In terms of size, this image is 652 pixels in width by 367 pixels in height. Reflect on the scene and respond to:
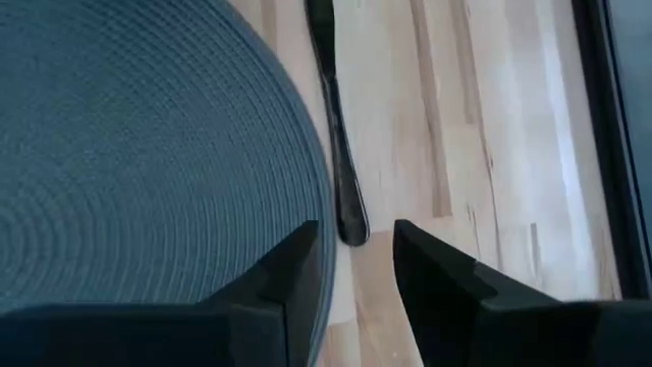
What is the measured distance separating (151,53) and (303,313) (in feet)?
0.57

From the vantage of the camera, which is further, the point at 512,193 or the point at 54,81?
the point at 512,193

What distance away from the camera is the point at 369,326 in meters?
0.21

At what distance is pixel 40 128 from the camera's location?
0.16 m

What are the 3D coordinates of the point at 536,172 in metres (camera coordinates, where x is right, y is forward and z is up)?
(0.187, 0.288, 0.010)

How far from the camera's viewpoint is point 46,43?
0.17 meters

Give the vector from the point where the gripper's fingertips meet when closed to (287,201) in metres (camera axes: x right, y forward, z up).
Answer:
(-0.033, 0.095, 0.008)

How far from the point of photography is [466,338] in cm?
6.2

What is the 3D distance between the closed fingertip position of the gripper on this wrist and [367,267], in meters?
0.11

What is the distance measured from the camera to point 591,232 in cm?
30.6

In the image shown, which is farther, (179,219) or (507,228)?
(507,228)

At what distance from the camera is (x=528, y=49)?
300 mm

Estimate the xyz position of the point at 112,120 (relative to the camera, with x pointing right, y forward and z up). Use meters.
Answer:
(-0.111, 0.172, 0.034)

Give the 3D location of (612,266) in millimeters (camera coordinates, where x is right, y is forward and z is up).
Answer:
(274, 309, -78)

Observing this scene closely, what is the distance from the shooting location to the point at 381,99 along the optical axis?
23.6 centimetres

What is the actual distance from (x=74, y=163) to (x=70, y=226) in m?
0.03

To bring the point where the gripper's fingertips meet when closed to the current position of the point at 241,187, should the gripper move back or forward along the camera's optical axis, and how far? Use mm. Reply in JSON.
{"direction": "forward", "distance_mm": 84}

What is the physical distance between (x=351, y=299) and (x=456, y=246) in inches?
3.71

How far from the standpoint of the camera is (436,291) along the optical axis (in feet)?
0.24

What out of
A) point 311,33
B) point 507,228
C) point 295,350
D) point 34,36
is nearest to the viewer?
point 295,350

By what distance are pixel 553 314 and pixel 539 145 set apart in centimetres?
30.4

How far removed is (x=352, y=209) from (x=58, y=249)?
0.521ft

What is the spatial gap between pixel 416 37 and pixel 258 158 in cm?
15.8

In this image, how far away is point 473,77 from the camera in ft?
0.89

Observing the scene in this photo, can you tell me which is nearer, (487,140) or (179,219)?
(179,219)

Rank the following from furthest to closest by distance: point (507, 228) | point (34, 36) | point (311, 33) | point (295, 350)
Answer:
point (507, 228) > point (311, 33) > point (34, 36) > point (295, 350)

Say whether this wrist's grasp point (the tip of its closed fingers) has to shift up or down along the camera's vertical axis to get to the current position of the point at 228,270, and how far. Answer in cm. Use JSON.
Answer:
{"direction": "down", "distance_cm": 3.0}
